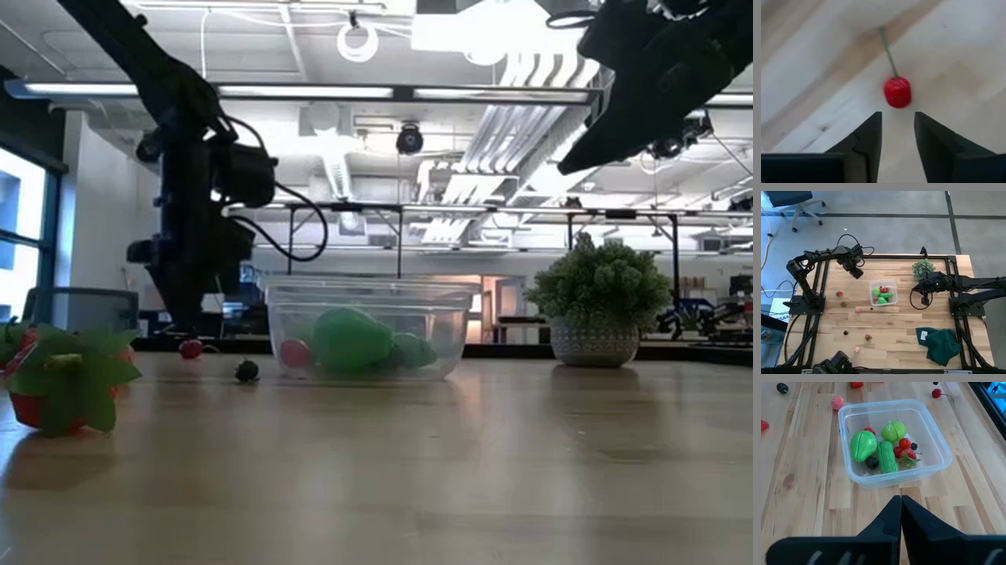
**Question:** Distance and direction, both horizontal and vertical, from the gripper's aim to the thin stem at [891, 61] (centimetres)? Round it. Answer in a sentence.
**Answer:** The lateral and vertical move bringing the gripper in line with the thin stem at [891, 61] is 1 cm left and 3 cm up.

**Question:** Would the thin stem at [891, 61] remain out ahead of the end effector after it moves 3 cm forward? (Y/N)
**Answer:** Y

